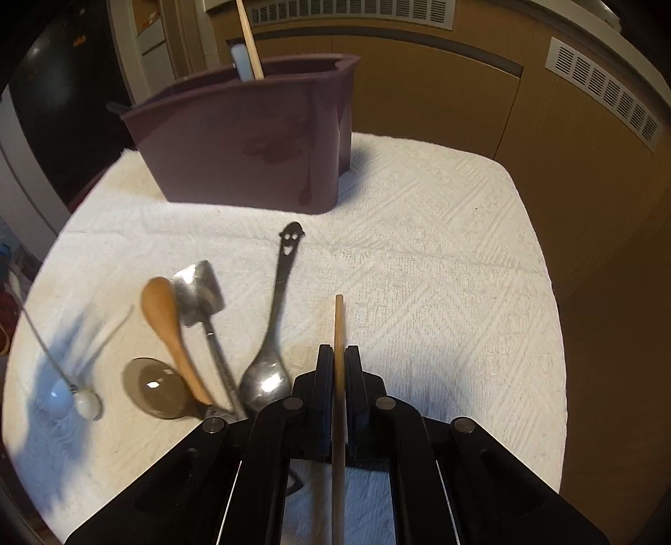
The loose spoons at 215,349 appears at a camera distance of 13.8 centimetres.
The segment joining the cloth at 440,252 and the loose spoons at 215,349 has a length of 16.1 centimetres.
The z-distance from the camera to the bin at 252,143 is 14.2 centimetres.
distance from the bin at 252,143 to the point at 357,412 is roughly 16.0 centimetres
